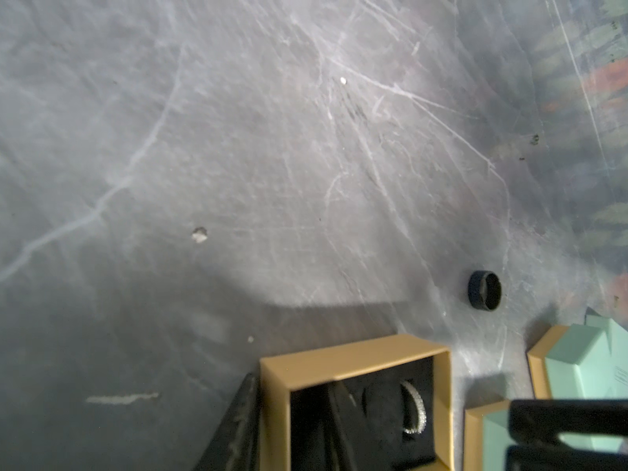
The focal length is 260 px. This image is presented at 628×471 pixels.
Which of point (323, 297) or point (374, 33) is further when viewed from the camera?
point (374, 33)

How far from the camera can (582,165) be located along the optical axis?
261mm

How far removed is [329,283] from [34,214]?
97 millimetres

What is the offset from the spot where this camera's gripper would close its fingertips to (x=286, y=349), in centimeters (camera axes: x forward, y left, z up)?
(0.8, 0.4, 0.9)

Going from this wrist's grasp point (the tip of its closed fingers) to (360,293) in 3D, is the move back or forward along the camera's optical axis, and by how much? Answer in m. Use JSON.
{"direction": "forward", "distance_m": 0.027}

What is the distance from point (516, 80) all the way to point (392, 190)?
156 mm

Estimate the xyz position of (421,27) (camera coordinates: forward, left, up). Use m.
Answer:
(0.152, -0.059, 0.108)

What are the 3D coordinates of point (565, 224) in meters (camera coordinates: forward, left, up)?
(0.237, -0.209, 0.009)

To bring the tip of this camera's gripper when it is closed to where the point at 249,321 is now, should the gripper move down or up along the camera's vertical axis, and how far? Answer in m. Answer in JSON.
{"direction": "up", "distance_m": 0.021}

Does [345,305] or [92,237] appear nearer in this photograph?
[92,237]

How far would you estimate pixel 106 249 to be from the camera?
7.4 centimetres

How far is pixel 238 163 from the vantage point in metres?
0.096

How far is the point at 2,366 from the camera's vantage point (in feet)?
0.203

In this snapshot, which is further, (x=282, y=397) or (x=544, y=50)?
(x=544, y=50)

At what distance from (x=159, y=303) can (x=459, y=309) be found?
155 mm

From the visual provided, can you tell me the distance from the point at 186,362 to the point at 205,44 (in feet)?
0.337

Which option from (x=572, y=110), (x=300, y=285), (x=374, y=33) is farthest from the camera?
(x=572, y=110)

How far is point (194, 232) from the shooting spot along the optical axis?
87 millimetres

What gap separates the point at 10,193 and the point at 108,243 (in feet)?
0.083

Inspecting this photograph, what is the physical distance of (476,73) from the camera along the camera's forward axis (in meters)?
0.178

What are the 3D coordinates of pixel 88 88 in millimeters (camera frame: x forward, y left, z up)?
(73, 67, 41)

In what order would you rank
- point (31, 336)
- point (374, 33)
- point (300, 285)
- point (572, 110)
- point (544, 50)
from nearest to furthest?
point (31, 336)
point (300, 285)
point (374, 33)
point (544, 50)
point (572, 110)

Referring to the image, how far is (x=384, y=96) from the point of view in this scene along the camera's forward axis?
5.31 inches

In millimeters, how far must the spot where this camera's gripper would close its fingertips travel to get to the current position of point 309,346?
16

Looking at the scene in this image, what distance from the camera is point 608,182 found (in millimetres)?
296

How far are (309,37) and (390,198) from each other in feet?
0.251

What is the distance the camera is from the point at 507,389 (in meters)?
0.180
